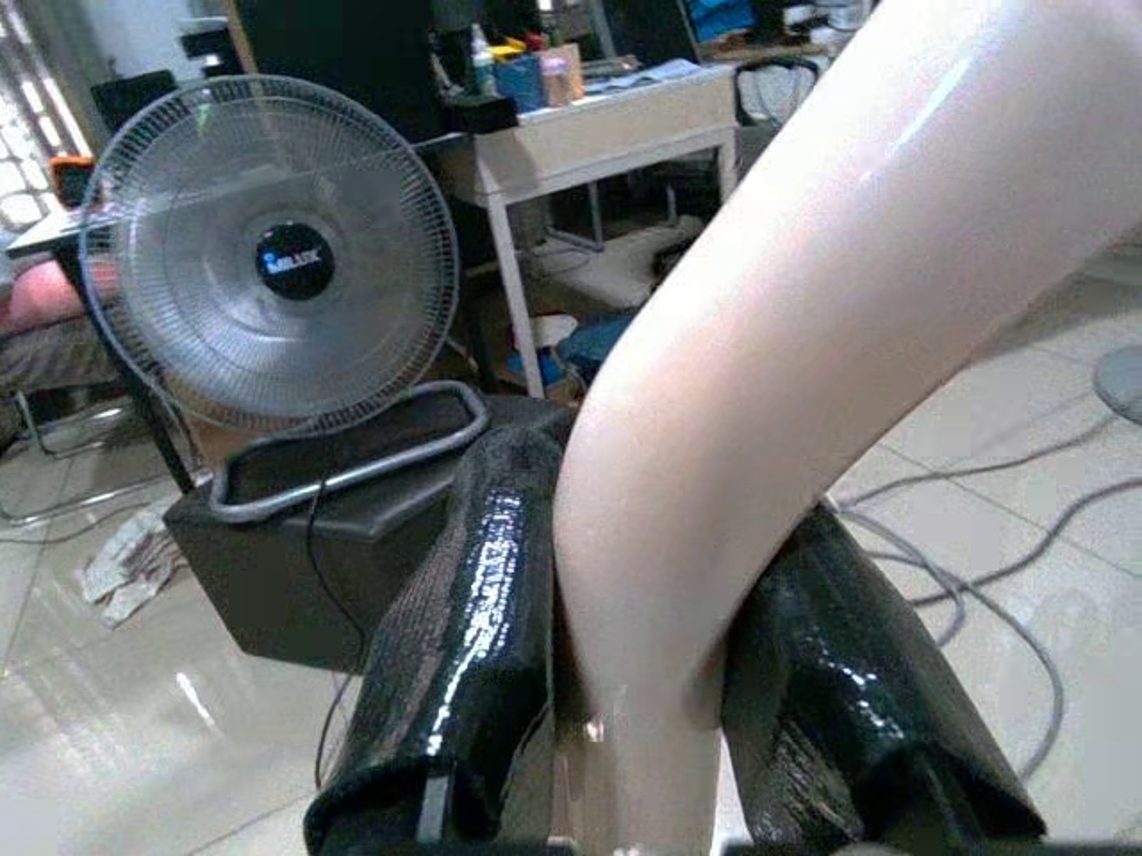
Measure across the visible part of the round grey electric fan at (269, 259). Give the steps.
Actual size ≈ 51.0 cm
Endpoints: (206, 80), (348, 483)
Size in the image = sqrt((348 - 206)^2 + (483 - 80)^2) = 427 px
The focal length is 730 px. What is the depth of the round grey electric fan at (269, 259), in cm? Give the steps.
Distance from the camera = focal length * actual size / size in the image = 730 * 51.0 / 427 = 87.2 cm
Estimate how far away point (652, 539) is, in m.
0.07
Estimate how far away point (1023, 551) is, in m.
1.08
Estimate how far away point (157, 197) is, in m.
0.82
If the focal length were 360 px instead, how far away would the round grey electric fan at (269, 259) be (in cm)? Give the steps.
Distance from the camera = focal length * actual size / size in the image = 360 * 51.0 / 427 = 43.0 cm
